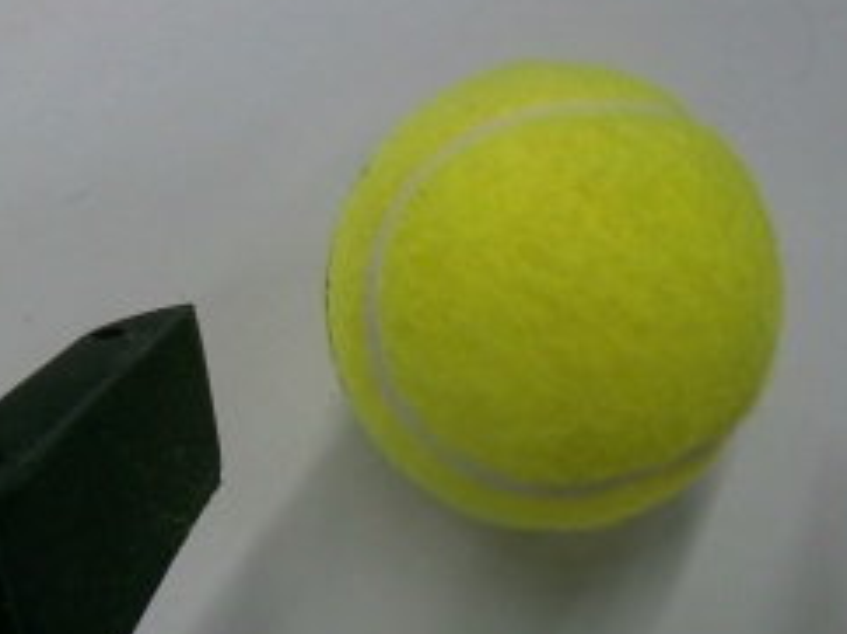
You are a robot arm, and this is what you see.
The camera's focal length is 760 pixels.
Teleop here, how wide is the ball at pixel column 558, row 295 so I can set the jaws? Answer in cm. Return JSON.

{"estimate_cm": 5.7}

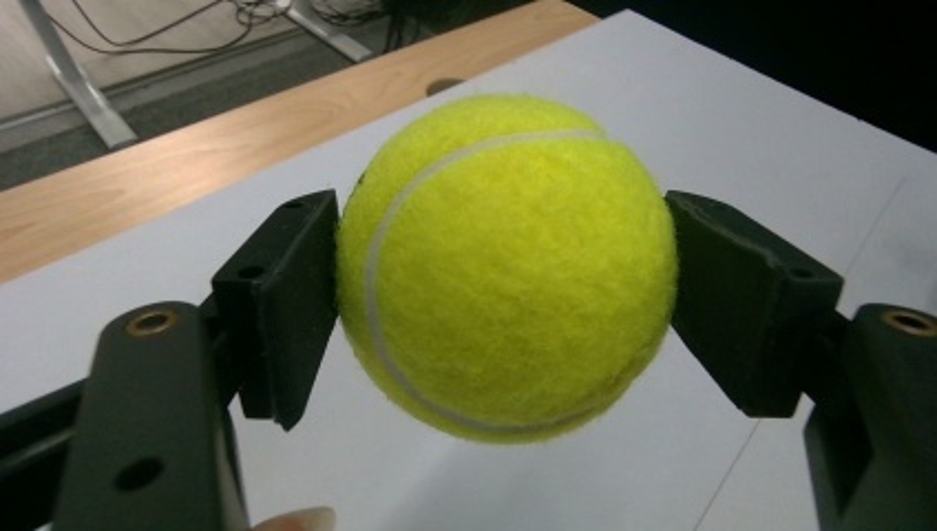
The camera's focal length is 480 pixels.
Teleop here, how wide is the tennis ball at pixel column 507, row 266 so I can set the jaws? Answer in cm. Return JSON.

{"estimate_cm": 6.5}

